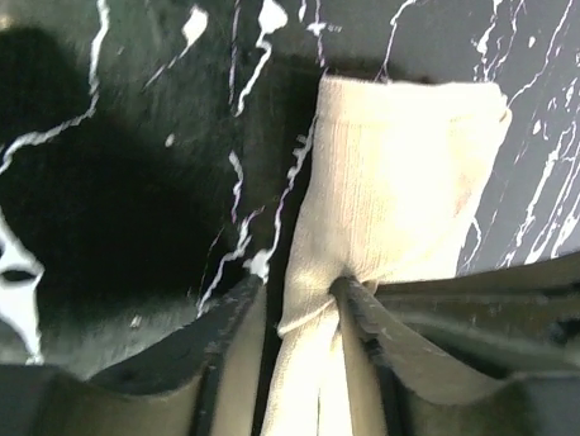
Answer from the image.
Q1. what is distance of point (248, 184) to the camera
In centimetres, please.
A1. The depth is 14 centimetres.

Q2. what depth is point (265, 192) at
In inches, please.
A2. Somewhere near 6 inches.

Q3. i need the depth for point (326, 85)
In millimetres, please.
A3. It's about 131 millimetres away.

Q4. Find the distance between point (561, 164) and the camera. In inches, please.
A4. Its depth is about 11 inches.

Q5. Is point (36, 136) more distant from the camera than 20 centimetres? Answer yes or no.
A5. No.

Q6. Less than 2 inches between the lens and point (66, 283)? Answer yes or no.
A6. No.

